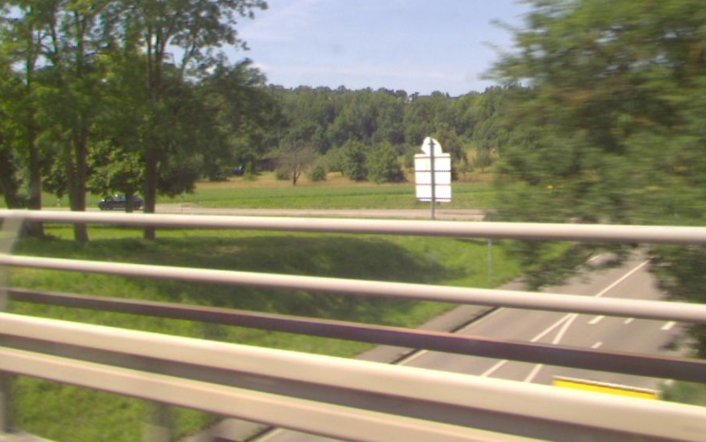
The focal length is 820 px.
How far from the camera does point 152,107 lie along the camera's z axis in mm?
31322

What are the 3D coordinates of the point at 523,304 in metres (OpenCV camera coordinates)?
(7.43, 3.46, 35.22)

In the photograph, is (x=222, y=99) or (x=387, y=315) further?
(x=222, y=99)

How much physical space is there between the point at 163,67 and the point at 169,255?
340 inches

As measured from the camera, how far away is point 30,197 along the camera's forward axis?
3659cm

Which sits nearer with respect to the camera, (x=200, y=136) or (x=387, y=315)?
(x=387, y=315)

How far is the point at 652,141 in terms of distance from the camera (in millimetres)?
10777

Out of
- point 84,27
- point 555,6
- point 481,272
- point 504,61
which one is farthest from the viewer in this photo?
point 481,272

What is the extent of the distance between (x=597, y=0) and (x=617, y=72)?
1.76 metres

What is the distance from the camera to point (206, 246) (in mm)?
36398

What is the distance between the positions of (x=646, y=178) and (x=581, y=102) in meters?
1.37

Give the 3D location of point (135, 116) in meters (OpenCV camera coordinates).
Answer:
(-9.71, -4.52, 37.24)

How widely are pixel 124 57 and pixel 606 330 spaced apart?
2097 centimetres

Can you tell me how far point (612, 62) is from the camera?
1259 centimetres

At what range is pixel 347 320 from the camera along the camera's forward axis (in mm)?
31625

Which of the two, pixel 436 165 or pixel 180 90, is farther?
pixel 436 165

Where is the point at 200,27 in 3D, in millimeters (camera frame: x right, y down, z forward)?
(-7339, -9084, 39930)

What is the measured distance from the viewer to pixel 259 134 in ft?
116

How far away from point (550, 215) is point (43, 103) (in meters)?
19.8

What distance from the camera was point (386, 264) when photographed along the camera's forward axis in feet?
131

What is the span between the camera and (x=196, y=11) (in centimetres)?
3224

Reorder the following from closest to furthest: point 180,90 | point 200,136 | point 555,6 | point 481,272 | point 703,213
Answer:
point 703,213
point 555,6
point 200,136
point 180,90
point 481,272

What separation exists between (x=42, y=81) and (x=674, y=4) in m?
24.6
